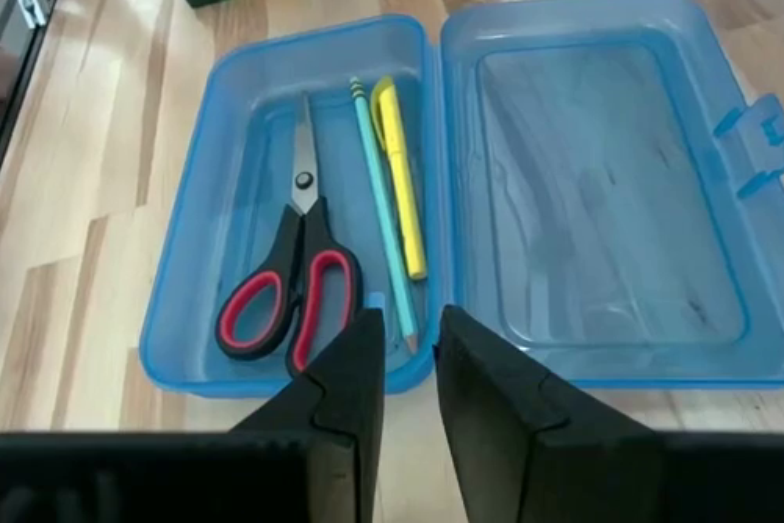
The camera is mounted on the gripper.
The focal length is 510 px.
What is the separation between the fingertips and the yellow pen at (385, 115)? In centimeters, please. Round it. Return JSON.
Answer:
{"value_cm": 21}
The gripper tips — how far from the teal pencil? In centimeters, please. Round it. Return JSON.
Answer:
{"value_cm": 18}
